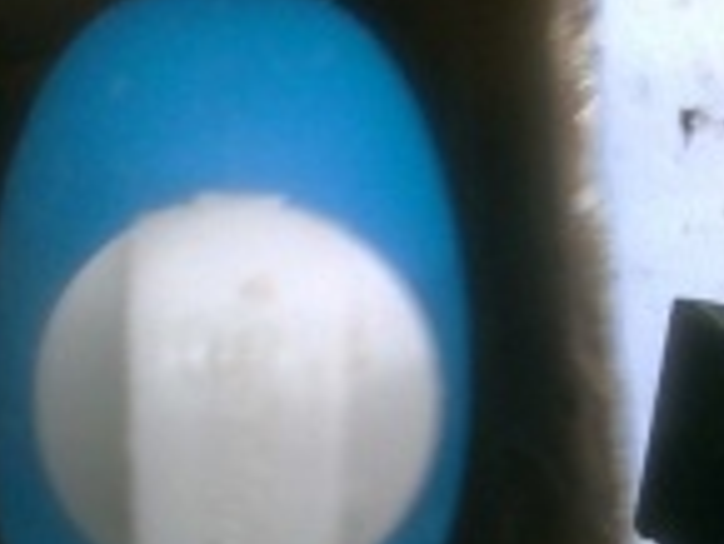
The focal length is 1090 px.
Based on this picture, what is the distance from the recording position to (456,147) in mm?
150

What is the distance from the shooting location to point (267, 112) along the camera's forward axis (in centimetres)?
11.6

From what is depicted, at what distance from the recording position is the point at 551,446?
119 mm

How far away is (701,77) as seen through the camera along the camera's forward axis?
29.7 centimetres

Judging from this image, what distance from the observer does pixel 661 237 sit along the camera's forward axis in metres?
0.29

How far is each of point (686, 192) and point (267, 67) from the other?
0.646ft

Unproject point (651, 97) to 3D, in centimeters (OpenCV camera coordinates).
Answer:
(7.0, -4.4, 29.5)

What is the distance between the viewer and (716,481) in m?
0.10

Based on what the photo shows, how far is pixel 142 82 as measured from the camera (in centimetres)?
11.7

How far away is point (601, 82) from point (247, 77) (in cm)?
19.1

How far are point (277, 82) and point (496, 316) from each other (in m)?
0.04

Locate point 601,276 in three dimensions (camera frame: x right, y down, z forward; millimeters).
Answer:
(24, 1, 122)

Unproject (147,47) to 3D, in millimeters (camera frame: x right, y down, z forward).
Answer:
(-24, -25, 120)

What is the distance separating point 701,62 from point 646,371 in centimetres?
7.9

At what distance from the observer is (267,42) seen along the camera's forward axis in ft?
0.40

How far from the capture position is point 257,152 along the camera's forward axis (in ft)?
0.37
